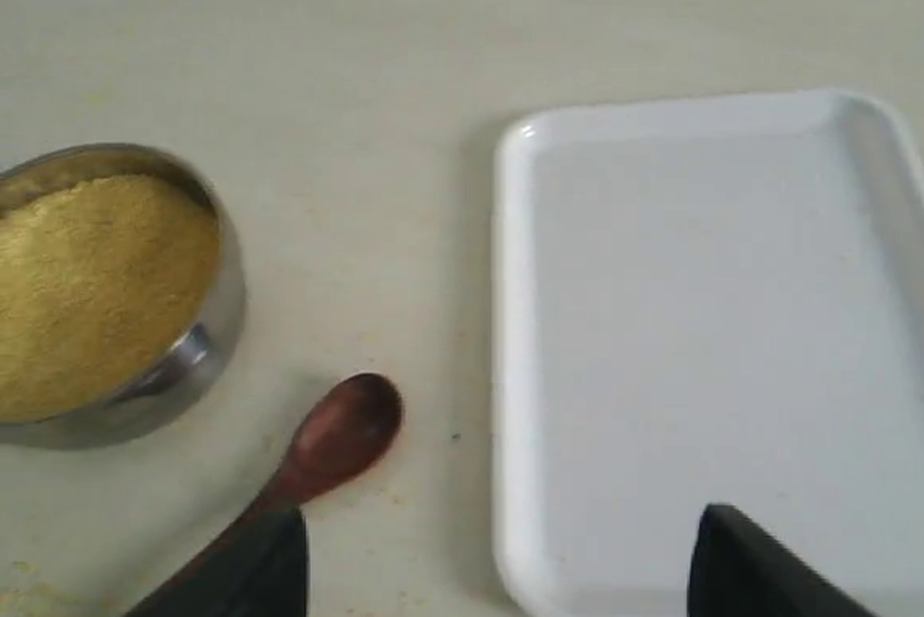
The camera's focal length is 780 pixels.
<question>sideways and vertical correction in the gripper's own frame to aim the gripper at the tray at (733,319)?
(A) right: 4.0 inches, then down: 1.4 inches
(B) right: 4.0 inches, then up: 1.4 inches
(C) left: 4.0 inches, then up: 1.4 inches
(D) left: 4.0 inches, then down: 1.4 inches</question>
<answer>A</answer>
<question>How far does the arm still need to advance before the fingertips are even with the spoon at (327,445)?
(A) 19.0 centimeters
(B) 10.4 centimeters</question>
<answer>A</answer>
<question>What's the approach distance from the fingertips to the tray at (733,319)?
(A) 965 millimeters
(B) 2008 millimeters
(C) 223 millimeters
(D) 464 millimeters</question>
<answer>C</answer>
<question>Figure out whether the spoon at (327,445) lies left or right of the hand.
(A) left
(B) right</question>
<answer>A</answer>
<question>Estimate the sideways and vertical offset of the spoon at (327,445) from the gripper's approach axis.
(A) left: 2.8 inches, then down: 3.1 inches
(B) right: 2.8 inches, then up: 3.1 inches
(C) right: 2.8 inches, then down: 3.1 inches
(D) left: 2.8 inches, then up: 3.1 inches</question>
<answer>A</answer>
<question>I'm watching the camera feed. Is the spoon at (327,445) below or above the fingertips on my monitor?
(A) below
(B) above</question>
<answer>B</answer>
